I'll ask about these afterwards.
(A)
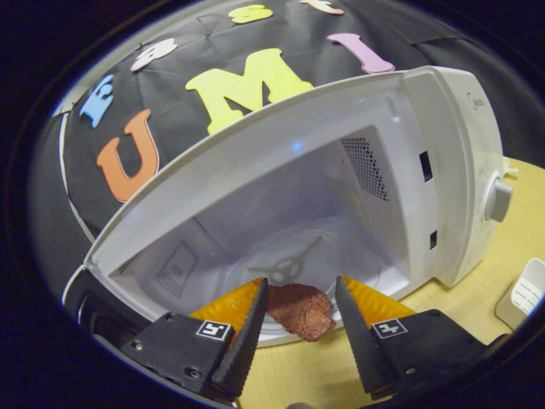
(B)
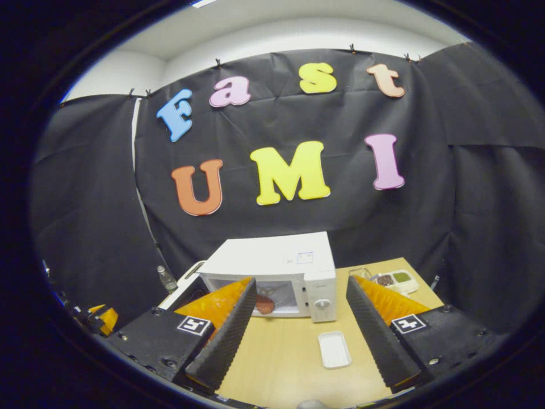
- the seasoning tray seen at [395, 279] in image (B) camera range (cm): 55.2
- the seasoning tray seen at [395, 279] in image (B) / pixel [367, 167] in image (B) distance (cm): 59.4
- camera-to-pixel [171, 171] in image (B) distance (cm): 90.4
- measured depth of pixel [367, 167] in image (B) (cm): 77.3
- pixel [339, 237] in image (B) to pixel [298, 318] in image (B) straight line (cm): 50.2
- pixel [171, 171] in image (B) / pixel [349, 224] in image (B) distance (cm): 100.9
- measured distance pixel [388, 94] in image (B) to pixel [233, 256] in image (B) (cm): 116.2
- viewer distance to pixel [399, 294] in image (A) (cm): 15.0
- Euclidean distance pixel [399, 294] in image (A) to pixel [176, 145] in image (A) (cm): 64.2
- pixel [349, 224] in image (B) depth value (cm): 83.1
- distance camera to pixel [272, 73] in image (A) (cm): 45.8
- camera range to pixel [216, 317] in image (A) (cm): 7.7
